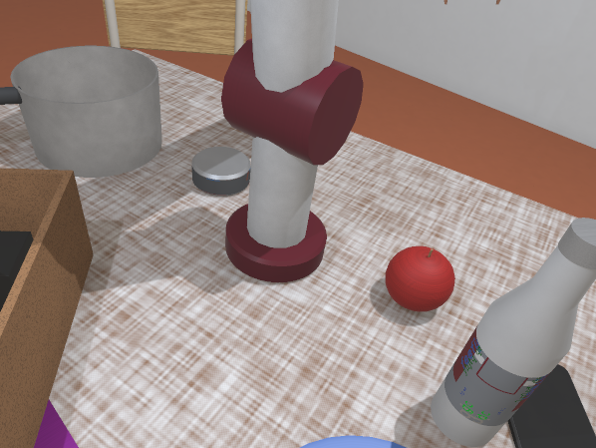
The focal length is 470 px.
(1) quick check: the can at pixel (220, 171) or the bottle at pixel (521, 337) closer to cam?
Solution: bottle
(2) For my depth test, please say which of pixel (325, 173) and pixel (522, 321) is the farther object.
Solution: pixel (325, 173)
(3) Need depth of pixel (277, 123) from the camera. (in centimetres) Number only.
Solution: 43
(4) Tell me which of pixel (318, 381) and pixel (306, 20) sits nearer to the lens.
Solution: pixel (306, 20)
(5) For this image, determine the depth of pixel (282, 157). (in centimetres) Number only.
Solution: 47
